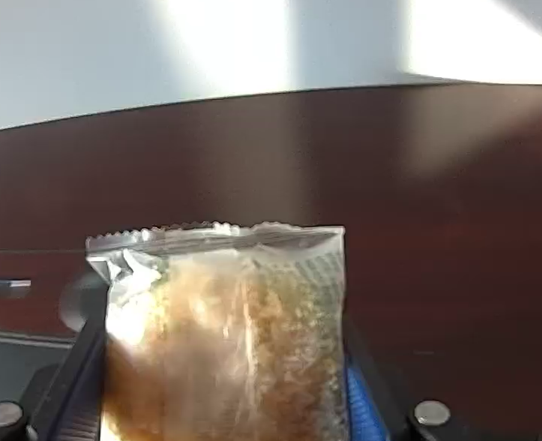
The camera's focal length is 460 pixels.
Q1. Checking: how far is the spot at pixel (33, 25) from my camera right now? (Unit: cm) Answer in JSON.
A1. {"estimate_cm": 36.4}

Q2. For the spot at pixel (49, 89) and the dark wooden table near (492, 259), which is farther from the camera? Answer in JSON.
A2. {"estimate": "spot at pixel (49, 89)"}

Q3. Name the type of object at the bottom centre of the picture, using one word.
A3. Packet

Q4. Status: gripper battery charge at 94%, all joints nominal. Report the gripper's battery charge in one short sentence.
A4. The gripper's battery charge is 94%.

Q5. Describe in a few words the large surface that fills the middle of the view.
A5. Dark reddish-brown wooden surface

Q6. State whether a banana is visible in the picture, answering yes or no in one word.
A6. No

